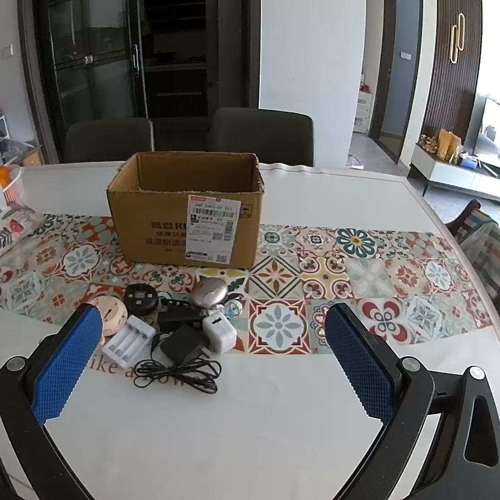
1. Is it a mistake to try to cover the cardboard box at pixel column 150, row 193 with a cloth cut exactly to the outline of the white plug charger at pixel column 220, row 332?
Options: yes | no
yes
2. If told to leave out the wider object, which of the cardboard box at pixel column 150, row 193 or the white plug charger at pixel column 220, row 332 would you keep?
Options: the white plug charger | the cardboard box
the white plug charger
3. Which side of the image centre is crowded by the cardboard box at pixel column 150, row 193, right or left?
Options: right | left
left
